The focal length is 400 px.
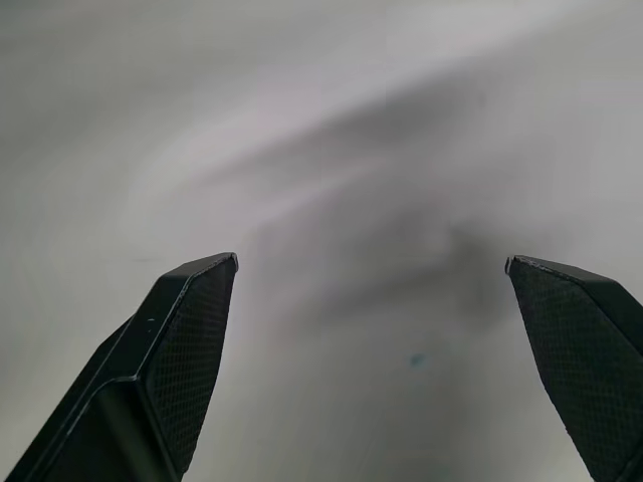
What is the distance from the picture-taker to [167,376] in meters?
0.064

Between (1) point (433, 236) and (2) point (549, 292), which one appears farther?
(1) point (433, 236)

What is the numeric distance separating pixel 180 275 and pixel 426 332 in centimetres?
9.8

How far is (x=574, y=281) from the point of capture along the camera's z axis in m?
0.074

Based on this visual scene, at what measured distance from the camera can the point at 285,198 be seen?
0.165 meters

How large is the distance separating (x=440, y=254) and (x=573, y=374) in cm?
8.4

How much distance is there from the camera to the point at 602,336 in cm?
6.6

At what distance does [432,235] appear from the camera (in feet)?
0.518

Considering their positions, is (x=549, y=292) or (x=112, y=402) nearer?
(x=112, y=402)

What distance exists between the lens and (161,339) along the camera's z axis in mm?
62

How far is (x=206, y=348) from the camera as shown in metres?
0.079

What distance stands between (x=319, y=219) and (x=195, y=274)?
0.090 metres

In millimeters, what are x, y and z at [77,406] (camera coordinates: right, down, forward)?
(-33, 23, 54)

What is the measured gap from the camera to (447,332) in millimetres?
142

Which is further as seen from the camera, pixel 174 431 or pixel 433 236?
pixel 433 236

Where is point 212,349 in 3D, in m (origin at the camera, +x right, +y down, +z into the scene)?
(-0.022, 0.023, 0.083)

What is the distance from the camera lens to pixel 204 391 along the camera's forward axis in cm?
7.8

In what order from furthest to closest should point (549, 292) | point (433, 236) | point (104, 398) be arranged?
point (433, 236)
point (549, 292)
point (104, 398)

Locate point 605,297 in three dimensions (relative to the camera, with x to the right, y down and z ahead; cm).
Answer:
(5.1, 1.0, 6.9)

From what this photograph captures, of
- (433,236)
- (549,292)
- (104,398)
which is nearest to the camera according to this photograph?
(104,398)

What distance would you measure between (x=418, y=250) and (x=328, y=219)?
0.125 feet

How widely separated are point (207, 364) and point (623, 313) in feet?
0.249
